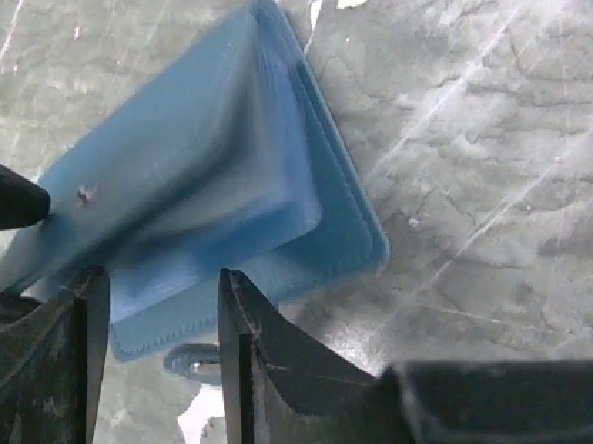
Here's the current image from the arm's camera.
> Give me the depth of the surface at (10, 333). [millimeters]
96
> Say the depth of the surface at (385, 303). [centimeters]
16.7
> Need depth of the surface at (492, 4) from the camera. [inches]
5.9
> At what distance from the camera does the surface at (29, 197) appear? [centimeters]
15.9
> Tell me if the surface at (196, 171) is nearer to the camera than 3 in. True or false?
false
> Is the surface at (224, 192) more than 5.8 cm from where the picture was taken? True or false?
true
